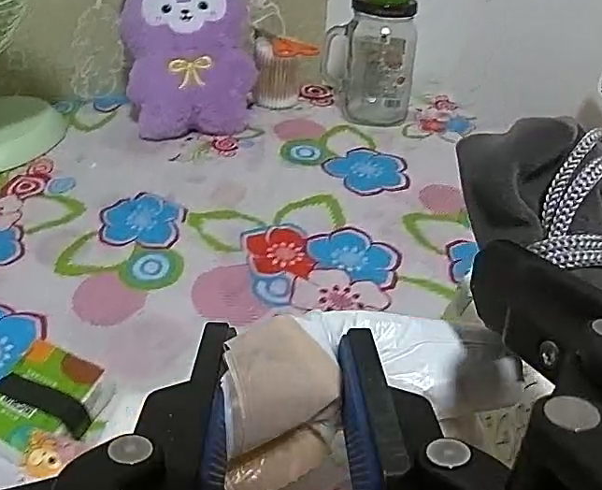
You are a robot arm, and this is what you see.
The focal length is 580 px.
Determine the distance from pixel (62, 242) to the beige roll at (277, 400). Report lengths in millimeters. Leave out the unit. 377
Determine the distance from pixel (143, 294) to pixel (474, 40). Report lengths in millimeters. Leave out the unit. 599
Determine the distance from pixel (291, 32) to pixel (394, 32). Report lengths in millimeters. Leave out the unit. 168
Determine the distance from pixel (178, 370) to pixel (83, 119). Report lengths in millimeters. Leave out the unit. 403
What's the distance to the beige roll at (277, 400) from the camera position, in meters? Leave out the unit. 0.108
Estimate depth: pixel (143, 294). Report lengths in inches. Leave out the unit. 15.5
